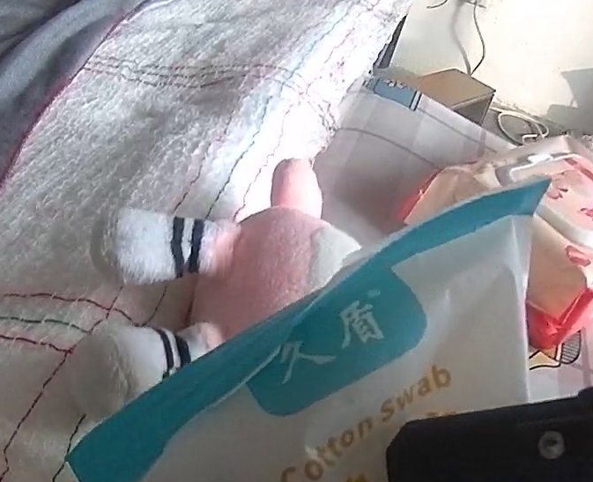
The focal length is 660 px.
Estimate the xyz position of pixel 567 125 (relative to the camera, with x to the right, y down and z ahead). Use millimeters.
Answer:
(798, -373, 1849)

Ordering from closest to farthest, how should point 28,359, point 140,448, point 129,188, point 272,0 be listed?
1. point 140,448
2. point 28,359
3. point 129,188
4. point 272,0

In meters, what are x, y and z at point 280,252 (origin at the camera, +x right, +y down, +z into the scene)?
(-0.005, 0.004, 0.213)

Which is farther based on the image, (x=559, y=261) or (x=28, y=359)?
(x=559, y=261)

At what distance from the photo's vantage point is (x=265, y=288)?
0.206m

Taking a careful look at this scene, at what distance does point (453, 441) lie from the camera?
0.349 ft

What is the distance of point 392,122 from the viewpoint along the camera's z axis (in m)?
0.487

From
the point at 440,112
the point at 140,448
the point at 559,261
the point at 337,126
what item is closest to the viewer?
the point at 140,448

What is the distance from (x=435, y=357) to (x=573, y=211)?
0.871ft

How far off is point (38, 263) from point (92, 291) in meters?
0.033

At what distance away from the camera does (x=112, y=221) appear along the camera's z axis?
0.196 m

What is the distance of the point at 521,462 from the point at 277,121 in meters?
0.286

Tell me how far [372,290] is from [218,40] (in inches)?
14.86

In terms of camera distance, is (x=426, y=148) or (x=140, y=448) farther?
(x=426, y=148)

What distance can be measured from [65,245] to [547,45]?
178.8 cm

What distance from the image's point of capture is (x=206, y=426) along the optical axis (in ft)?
0.407

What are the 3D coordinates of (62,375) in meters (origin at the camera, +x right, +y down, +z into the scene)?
(-0.072, 0.037, 0.186)

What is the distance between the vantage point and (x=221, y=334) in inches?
7.96

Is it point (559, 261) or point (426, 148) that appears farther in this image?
point (426, 148)

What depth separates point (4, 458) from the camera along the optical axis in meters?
0.159

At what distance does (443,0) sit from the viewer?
1.760 metres

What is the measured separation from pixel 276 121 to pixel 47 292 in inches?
7.04

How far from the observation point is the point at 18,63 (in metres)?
0.393
